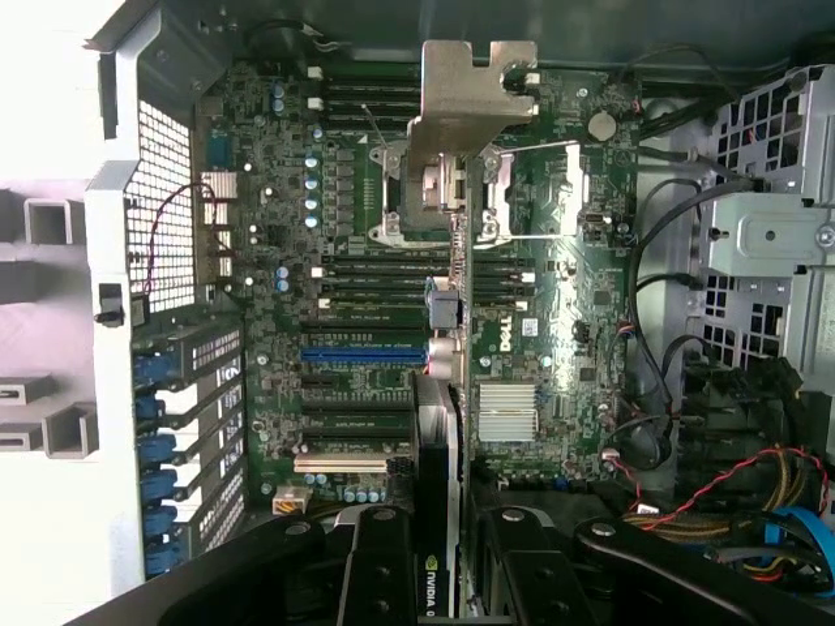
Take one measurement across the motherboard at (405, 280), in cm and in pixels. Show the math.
Physical size ≈ 29.4 cm
Endpoints: (219, 283), (624, 277)
Size in pixels = √((624 - 219)² + (283 - 277)²) = 405 px
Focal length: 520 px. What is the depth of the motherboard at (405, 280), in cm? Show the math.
Distance = focal length × physical size / size in pixels = 520 × 29.4 / 405 = 37.7 cm
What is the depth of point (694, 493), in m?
0.34
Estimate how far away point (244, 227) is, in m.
0.36
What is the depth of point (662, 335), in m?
0.40
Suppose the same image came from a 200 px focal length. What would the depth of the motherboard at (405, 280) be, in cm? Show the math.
Distance = focal length × physical size / size in pixels = 200 × 29.4 / 405 = 14.5 cm
